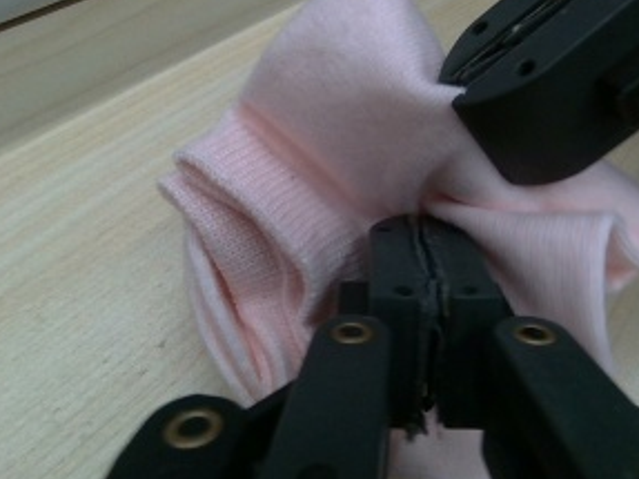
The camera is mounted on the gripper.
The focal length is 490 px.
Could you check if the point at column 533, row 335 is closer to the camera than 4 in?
Yes

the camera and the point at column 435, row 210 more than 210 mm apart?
No

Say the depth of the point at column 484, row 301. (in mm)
67 mm

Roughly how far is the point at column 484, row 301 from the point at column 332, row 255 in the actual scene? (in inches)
1.2 in

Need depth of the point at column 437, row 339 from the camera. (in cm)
7.0 cm

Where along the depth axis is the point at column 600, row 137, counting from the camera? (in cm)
6.9 cm

